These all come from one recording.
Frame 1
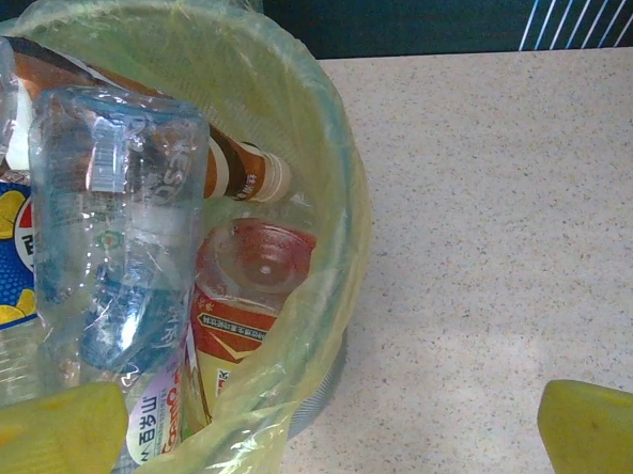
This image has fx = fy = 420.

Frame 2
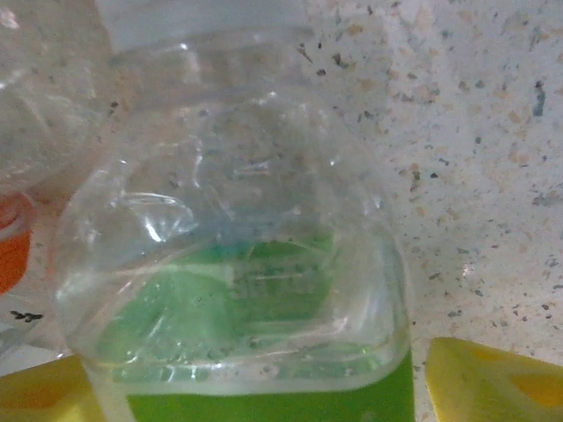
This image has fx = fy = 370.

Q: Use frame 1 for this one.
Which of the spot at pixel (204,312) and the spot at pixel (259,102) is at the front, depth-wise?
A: Comparing how far the spot at pixel (204,312) and the spot at pixel (259,102) are from the camera, the nearer is the spot at pixel (204,312).
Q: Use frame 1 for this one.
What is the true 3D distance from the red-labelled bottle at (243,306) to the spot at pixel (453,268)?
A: The estimated distance from the spot at pixel (453,268) to the red-labelled bottle at (243,306) is 289 millimetres.
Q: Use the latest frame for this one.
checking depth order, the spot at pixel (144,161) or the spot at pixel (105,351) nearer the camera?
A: The spot at pixel (144,161) and the spot at pixel (105,351) differ in depth, and the closer of them is the spot at pixel (105,351).
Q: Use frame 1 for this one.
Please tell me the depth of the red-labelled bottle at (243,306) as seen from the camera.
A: The red-labelled bottle at (243,306) sits 191 millimetres from the camera.
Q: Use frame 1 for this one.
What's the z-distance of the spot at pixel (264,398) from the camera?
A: The spot at pixel (264,398) appears at a camera distance of 126 millimetres.
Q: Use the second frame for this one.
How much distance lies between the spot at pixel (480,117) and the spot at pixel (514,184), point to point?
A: The real-world distance between the spot at pixel (480,117) and the spot at pixel (514,184) is approximately 20 millimetres.
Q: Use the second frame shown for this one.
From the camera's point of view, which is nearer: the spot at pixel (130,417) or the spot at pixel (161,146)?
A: Of the spot at pixel (130,417) and the spot at pixel (161,146), the shallower in depth is the spot at pixel (130,417).
